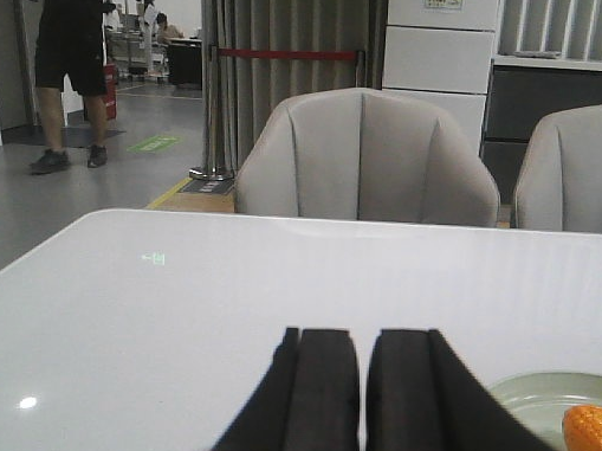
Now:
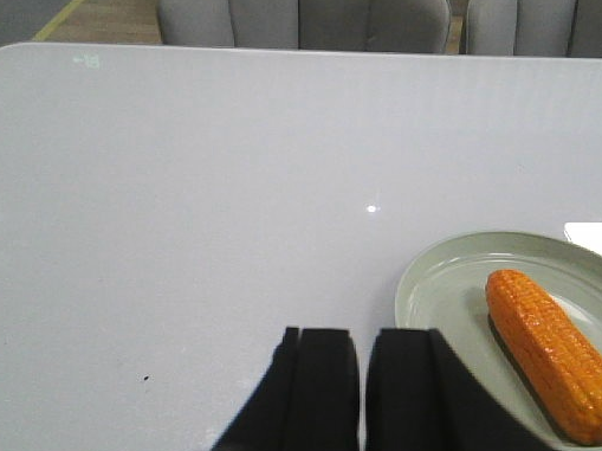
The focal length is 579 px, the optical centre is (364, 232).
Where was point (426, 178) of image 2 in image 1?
[486, 327]
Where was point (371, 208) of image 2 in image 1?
hidden
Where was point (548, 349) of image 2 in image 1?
out of view
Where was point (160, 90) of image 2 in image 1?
[231, 246]
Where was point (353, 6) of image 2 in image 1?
[408, 191]
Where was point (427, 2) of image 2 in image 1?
[478, 187]
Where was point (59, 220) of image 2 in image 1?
[125, 347]
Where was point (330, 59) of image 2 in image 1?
[388, 228]
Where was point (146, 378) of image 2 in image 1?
out of view
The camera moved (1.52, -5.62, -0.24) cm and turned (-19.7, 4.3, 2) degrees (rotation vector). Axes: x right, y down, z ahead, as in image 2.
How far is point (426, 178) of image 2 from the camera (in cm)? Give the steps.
Match in image 1: (486, 327)
Lens distortion: small
With the camera's turn undone = (486, 327) rotated by (19.7, -4.3, -2) degrees = (441, 122)
Parallax in y = 122 - 178 = -56 px
Pixels from centre = 122 - 232 = -110 px
Depth = (focal length * move down - pixels from centre * move ahead) / parallax = (579 * (-5.62) - (-110) * (-0.24)) / (-56) = (-3253.98 - 26.4) / (-56) = -3280.38 / (-56) = 58.6 cm
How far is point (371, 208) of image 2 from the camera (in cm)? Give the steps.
Match in image 1: hidden, so can't triangulate
Depth by eye ~ 53.8 cm
